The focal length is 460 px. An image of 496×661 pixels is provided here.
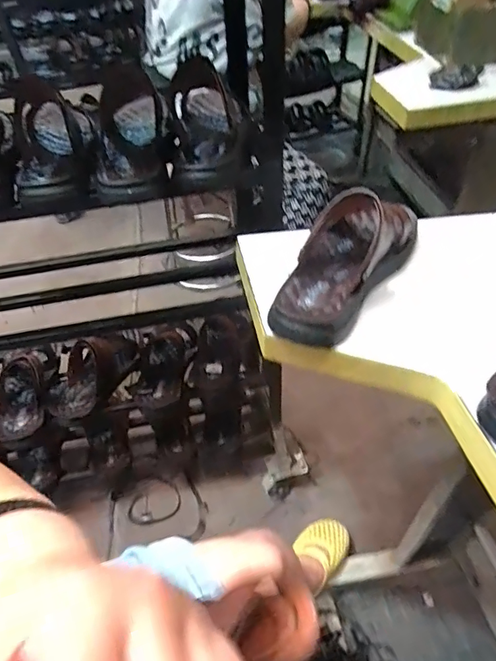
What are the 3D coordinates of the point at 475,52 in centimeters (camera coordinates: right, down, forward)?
(48.7, -59.7, 102.5)

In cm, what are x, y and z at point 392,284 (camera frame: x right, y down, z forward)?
(17.3, -5.5, 56.1)

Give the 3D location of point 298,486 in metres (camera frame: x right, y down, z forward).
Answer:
(0.123, 0.386, 1.124)

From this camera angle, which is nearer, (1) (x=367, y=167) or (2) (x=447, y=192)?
(2) (x=447, y=192)

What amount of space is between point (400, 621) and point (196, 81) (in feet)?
3.539

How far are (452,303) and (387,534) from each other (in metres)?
0.628

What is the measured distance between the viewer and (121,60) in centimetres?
183.4

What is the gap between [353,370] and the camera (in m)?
0.482

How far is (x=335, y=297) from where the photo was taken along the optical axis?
0.497 m

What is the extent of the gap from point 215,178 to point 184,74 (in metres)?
0.231

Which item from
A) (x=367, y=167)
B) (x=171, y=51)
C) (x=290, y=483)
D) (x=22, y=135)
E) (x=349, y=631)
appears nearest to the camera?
(x=22, y=135)

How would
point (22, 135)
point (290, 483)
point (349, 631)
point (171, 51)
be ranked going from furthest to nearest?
point (171, 51), point (290, 483), point (349, 631), point (22, 135)

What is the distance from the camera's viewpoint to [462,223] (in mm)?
650

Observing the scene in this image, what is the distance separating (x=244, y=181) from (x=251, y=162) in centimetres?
3.5

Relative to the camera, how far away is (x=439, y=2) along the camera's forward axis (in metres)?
1.043

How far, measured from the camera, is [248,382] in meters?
0.977

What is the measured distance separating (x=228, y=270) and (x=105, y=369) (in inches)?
13.64

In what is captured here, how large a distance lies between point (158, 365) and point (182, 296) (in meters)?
0.168

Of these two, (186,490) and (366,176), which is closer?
(186,490)

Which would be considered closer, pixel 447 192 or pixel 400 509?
pixel 400 509

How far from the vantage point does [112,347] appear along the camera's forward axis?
0.965 meters

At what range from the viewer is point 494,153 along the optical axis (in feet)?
3.879

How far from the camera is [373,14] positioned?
4.639ft
